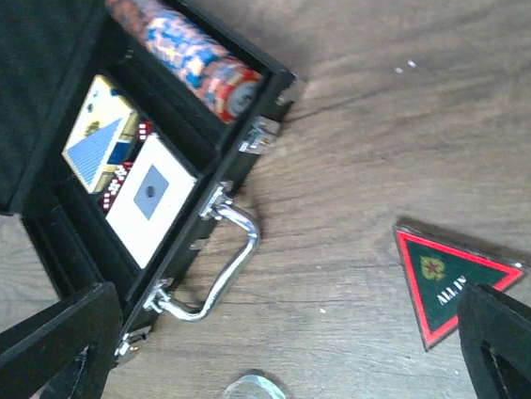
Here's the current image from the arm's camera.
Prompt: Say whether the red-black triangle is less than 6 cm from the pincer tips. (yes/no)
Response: no

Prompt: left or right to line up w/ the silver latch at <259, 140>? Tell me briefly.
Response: Looks like left.

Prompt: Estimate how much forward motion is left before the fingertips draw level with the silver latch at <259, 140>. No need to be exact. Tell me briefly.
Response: Around 15 cm to go.

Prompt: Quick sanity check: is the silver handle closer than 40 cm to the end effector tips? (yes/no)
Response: yes

